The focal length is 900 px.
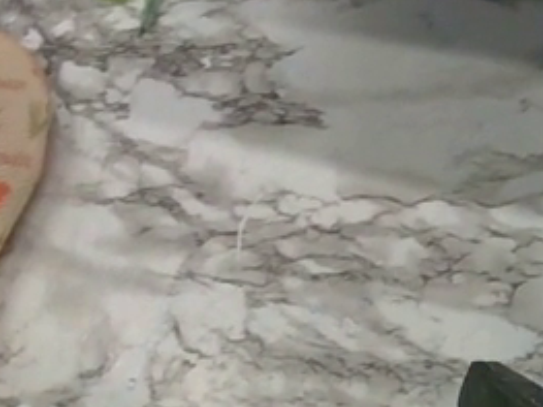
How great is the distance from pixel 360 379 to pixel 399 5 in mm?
218

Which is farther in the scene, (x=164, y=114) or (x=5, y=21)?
(x=5, y=21)

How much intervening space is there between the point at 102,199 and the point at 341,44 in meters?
0.161

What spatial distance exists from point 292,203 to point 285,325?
0.224ft

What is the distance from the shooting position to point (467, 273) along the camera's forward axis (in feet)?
1.409

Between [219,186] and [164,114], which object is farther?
[164,114]

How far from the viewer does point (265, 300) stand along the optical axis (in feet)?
1.484

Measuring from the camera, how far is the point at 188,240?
0.481 m

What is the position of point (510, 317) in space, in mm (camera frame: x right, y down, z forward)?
(109, 53, 413)

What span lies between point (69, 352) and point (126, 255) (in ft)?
0.201

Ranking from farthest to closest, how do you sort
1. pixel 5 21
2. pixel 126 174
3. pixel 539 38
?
pixel 5 21 > pixel 126 174 > pixel 539 38

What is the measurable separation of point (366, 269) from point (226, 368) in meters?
0.085

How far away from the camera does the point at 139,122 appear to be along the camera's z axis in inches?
20.80

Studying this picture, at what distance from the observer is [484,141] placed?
1.511 ft

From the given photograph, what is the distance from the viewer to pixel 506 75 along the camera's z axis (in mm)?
476

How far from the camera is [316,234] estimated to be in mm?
462

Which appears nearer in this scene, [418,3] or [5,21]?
[418,3]

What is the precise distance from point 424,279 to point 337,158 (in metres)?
0.085

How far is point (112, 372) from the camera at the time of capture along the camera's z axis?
45.6 centimetres

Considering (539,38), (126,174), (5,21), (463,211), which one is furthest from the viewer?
(5,21)

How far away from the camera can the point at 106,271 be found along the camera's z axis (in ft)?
1.597

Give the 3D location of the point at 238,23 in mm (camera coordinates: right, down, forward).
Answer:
(-21, -106, 543)

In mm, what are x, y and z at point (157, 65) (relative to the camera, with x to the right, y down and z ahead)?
(-69, -83, 545)
